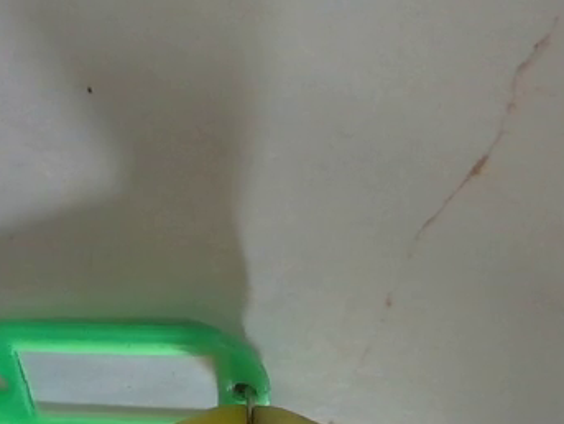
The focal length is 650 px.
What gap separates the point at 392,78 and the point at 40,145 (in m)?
0.046

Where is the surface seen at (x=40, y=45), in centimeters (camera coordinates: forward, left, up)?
(7.7, 2.9, 2.0)

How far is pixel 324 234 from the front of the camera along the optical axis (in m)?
0.090

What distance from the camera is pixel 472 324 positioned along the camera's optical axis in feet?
0.320

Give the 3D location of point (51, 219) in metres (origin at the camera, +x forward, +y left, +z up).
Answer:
(0.087, 0.032, -0.001)

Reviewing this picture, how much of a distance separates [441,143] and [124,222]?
44 mm

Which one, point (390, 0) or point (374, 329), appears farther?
point (374, 329)

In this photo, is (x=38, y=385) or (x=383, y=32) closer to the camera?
(x=383, y=32)

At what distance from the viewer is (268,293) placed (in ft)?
0.307

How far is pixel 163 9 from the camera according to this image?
2.98 inches

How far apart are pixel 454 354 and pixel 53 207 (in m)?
0.063

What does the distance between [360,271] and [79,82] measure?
1.81 inches

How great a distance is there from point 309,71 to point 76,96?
0.029 m

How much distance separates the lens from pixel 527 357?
10.1 cm

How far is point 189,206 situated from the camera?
0.087m

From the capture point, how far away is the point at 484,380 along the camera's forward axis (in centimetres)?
10.2

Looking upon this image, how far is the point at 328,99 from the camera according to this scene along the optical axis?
0.082 m

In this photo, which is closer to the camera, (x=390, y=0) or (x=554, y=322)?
(x=390, y=0)

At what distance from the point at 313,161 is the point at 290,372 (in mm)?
35

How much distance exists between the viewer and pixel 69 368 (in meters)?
0.098

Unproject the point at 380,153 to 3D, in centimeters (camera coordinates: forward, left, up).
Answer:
(8.5, -1.3, 0.8)
